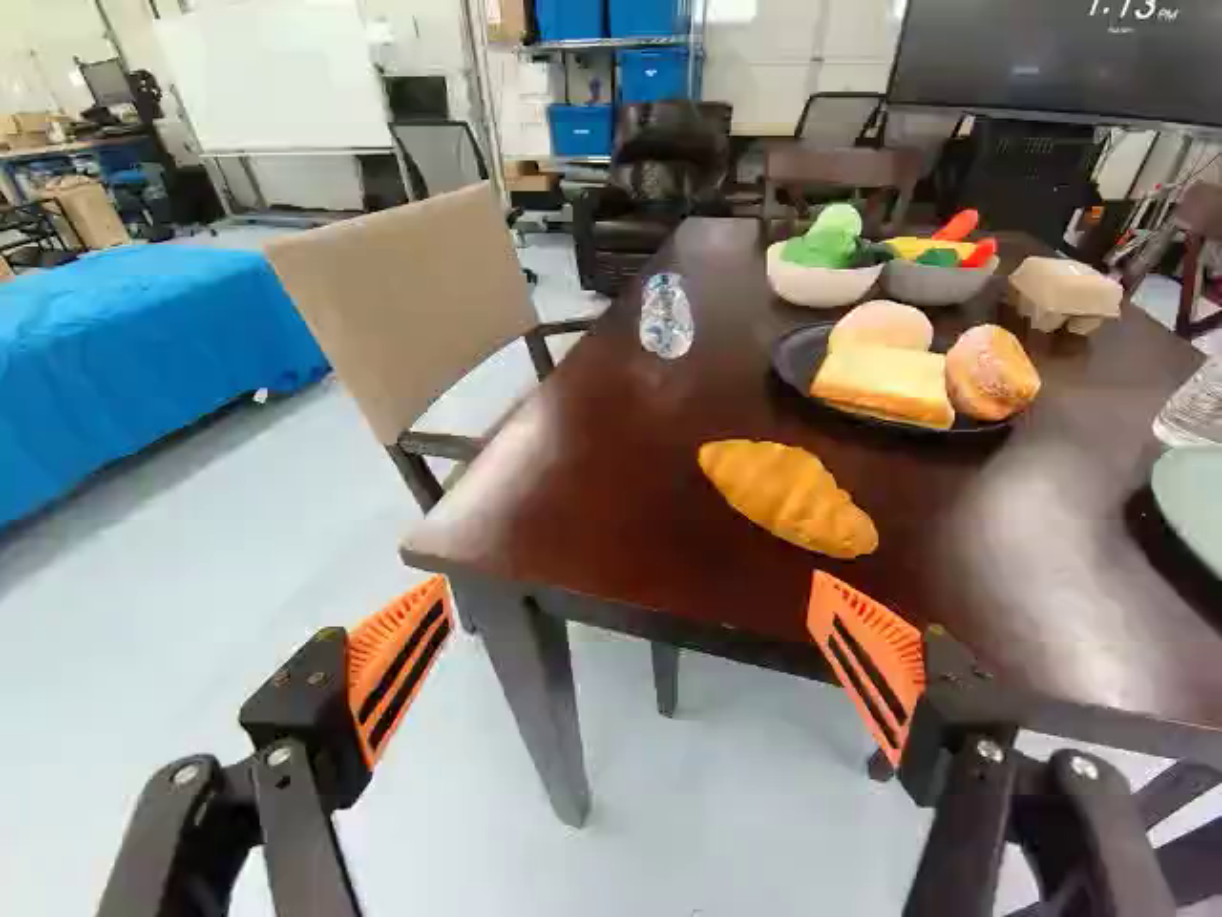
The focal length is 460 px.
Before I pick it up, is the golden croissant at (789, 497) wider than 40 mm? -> Yep.
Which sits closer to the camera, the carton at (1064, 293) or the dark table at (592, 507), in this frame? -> dark table
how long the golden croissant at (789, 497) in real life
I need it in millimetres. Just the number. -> 136
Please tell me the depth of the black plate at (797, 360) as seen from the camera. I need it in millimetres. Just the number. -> 523
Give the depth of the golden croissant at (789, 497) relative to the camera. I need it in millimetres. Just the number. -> 303
